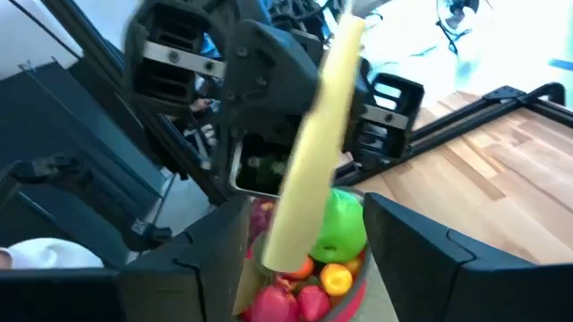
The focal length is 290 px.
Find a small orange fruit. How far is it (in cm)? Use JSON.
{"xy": [335, 274], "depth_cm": 28.9}
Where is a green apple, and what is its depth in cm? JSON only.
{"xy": [341, 241], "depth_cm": 29.3}
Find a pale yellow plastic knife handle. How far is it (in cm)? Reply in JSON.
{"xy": [313, 162], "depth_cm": 11.3}
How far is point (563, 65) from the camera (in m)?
1.946
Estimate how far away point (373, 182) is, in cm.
70.8
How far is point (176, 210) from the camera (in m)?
3.057
